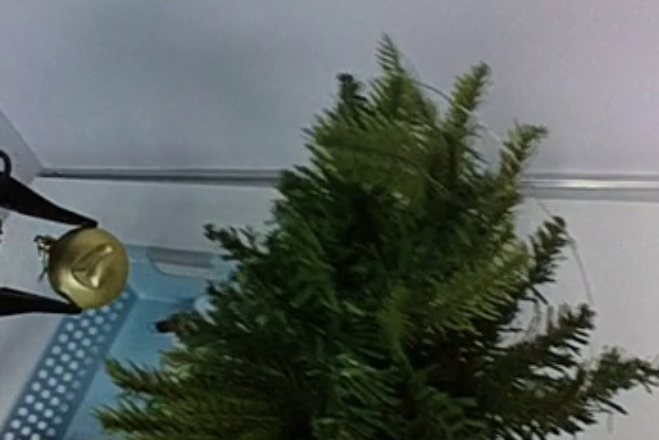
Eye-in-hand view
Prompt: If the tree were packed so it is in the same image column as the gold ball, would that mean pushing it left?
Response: yes

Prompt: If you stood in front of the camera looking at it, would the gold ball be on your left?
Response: no

